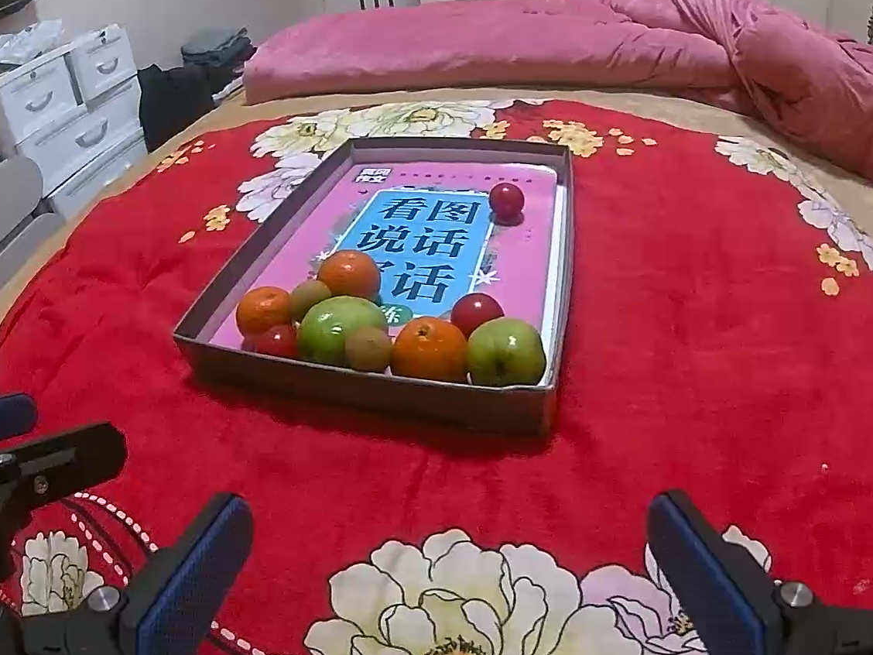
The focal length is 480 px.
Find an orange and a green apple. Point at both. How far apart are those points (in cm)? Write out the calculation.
Orange: at (429, 348), depth ≈ 22.8 cm
Green apple: at (503, 348), depth ≈ 21.7 cm
Gap in the image plane ≈ 3.4 cm
Depth gap = 22.8 − 21.7 = 1.1 cm
Total distance = √(gap in the image plane² + depth gap²) = √(3.4² + 1.1²) = 3.6 cm
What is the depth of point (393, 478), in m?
0.23
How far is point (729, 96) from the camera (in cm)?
64.3
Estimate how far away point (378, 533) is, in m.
0.20
